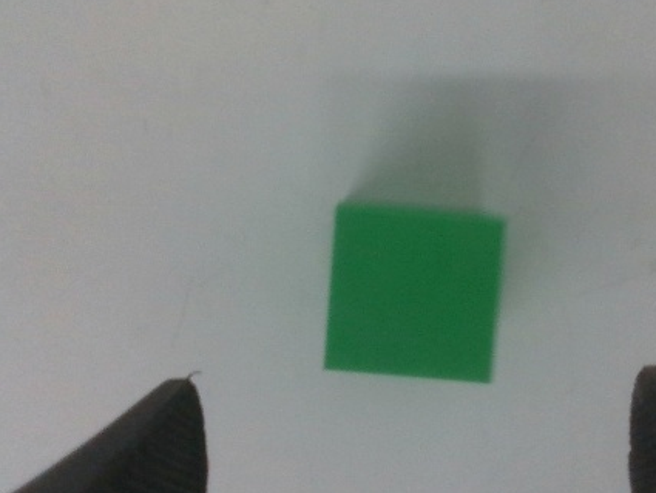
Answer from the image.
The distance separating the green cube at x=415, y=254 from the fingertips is 8.5 cm.
